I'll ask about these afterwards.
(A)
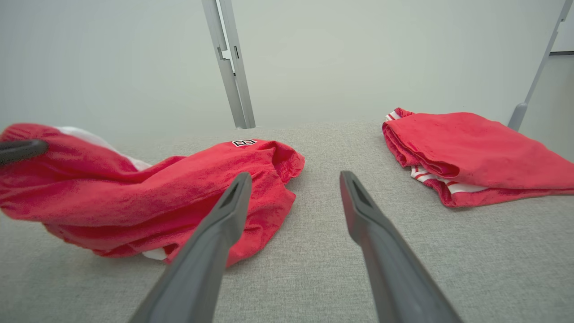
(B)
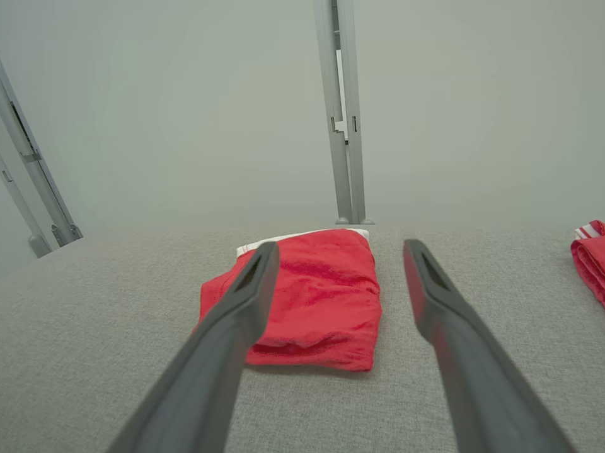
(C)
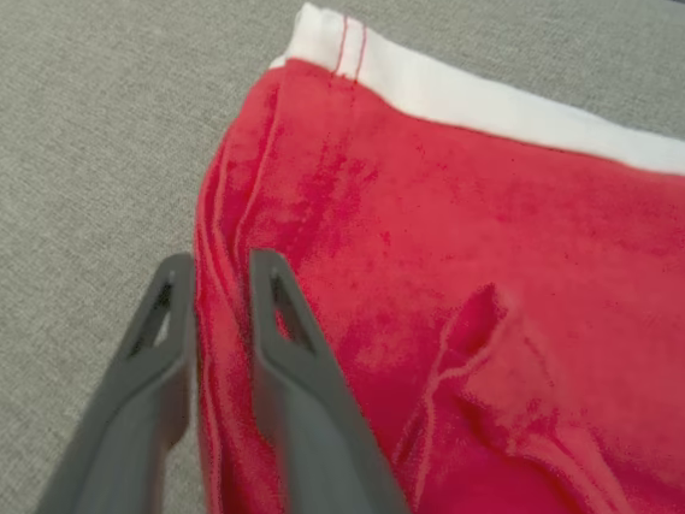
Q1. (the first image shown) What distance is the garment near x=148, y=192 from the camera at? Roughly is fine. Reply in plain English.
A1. I'd estimate 170 millimeters.

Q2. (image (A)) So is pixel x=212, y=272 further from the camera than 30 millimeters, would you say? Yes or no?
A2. Yes

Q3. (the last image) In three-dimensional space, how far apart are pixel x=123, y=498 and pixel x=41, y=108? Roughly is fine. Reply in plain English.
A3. Close to 217 millimeters.

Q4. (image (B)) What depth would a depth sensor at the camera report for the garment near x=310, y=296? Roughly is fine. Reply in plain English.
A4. Depth: 292 millimeters.

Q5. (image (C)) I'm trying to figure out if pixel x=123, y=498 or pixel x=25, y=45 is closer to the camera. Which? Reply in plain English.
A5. It looks like pixel x=123, y=498 is nearer.

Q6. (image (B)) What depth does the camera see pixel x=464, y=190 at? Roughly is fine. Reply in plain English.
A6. Approximately 706 millimeters.

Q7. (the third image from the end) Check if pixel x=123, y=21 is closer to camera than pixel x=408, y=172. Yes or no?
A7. No

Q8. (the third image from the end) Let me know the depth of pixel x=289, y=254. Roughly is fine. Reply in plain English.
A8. It's roughly 208 millimeters from the lens.

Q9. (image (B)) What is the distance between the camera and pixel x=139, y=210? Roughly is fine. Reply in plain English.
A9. Its depth is about 1079 millimeters.

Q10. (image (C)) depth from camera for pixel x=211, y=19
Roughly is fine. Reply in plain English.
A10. 262 millimeters or so.

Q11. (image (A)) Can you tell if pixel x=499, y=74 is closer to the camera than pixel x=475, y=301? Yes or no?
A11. No

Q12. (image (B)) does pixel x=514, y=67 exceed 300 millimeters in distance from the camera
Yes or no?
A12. Yes

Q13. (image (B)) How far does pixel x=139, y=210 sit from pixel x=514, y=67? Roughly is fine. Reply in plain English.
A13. It's about 1116 millimeters.

